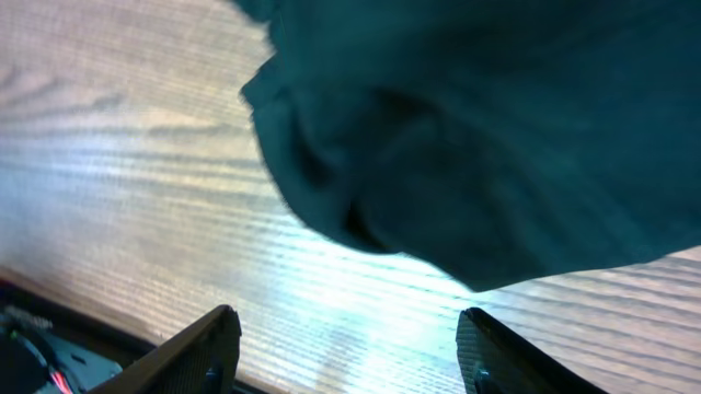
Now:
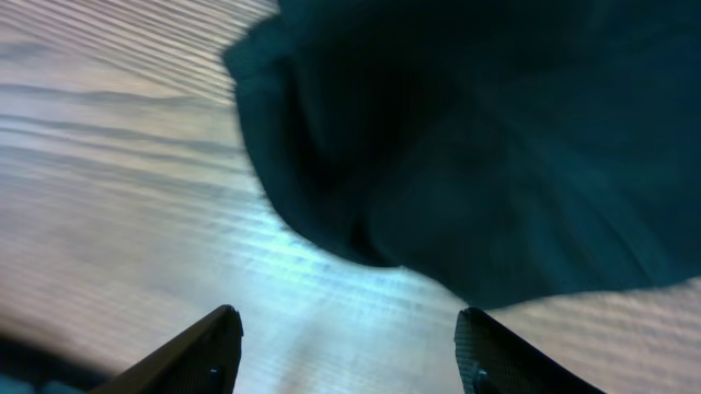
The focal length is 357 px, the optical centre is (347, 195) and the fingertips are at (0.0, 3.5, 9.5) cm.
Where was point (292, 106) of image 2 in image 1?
[295, 124]
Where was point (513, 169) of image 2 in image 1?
[489, 162]
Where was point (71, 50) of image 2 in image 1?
[138, 97]
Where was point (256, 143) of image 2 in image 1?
[272, 155]
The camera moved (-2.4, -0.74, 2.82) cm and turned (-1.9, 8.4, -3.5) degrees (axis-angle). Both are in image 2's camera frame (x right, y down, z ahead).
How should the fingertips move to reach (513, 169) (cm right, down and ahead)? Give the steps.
Same point in image 1: (489, 162)
Lens distortion: small
With the camera's turn undone = (489, 162) rotated by (1.9, -8.4, 3.5) degrees = (434, 159)
Parallax in x = 434 - 513 = -79 px
Pixels from centre = 434 - 347 = 87 px
Depth = (focal length · move right - pixels from centre · move ahead) / parallax = (357 · (-2.4) - 87 · 2.82) / (-79) = (-856.8 - 245.34) / (-79) = -1102.14 / (-79) = 14.0 cm
Right of the camera = (x - centre x) · depth / focal length = (513 - 347) · 14.0 / 357 = 6.5 cm
Down from the camera = (y - centre y) · depth / focal length = (169 - 195) · 14.0 / 357 = -1.0 cm
Offset = (right, down, depth) - fingertips = (6.5, -1.0, 14.0) - (0.0, 3.5, 9.5) = (6.5, -4.5, 4.5) cm
Between the fingers? no
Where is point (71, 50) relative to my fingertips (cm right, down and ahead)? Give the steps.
Same point in image 1: (138, 97)
Lens distortion: small
With the camera's turn undone = (138, 97) rotated by (1.9, -8.4, 3.5) degrees = (65, 57)
Parallax in y = 57 - 50 = 7 px, too small to triangulate
Depth by eye ≈ 15.7 cm
Right of the camera ≈ -12.3 cm
Down from the camera ≈ -6.5 cm
Offset = (right, down, depth) - fingertips = (-12.3, -6.5, 15.7) - (0.0, 3.5, 9.5) = (-12.3, -10.0, 6.2) cm
Between the fingers? no
